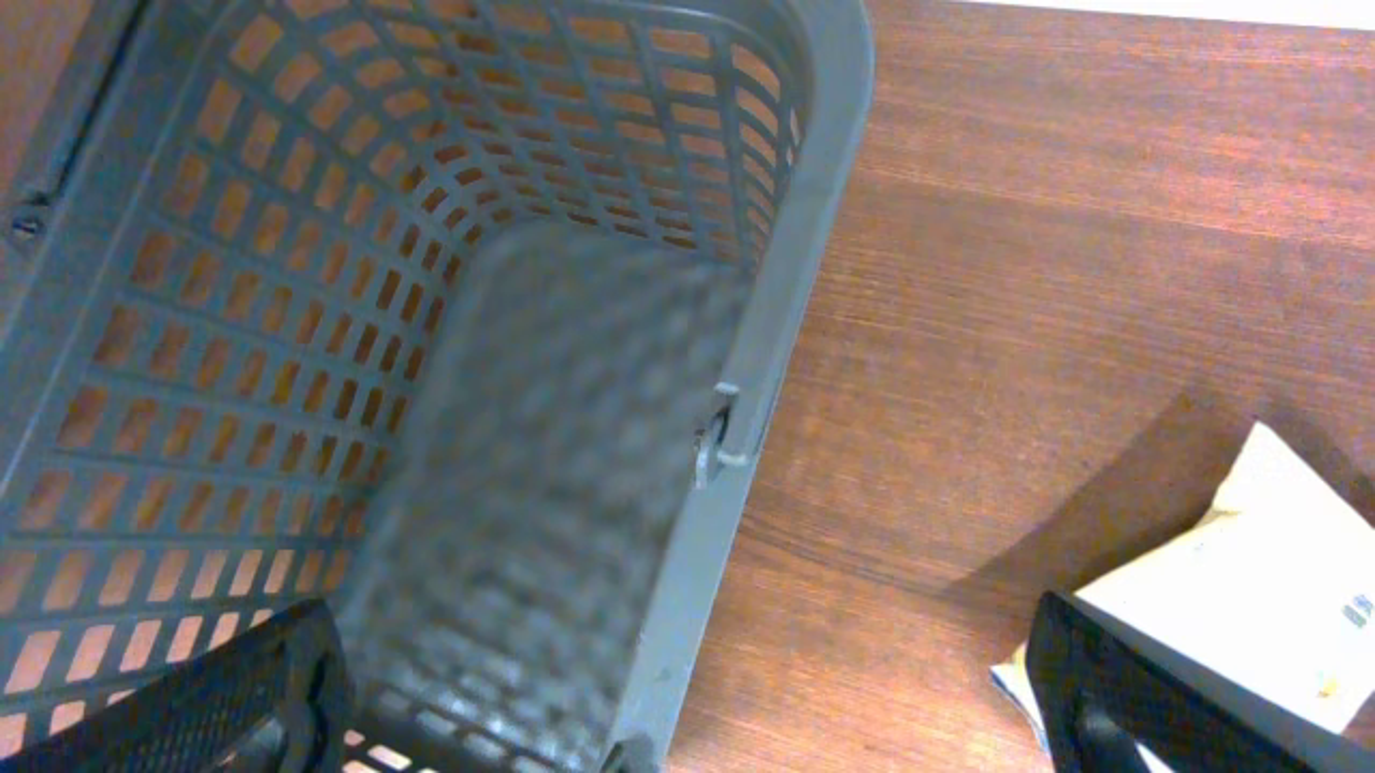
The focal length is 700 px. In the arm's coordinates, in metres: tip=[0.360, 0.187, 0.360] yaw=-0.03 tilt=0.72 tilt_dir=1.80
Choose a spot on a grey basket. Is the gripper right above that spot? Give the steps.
Grey basket: pixel (417, 235)
Spot straight below the gripper: (808, 572)
Offset right in the image: about -0.241 m
Offset up in the image: about 0.212 m
Image right, in the arm's axes = (cos(yaw), sin(yaw)) = (cos(-0.03), sin(-0.03)) = (1.000, -0.030)
Image up, in the arm's axes = (-sin(yaw), cos(yaw)) = (0.030, 1.000)
Move = offset right * image right + offset up * image up = -0.241 * (1.000, -0.030) + 0.212 * (0.030, 1.000) = (-0.235, 0.219) m
Goal = tip + move = (0.360, 0.187) + (-0.235, 0.219) = (0.125, 0.406) m
Length of the move = sqrt((-0.235)^2 + 0.219^2) = 0.321 m
Lined up (within 0.02 m)? 0.321 >= 0.02, so no
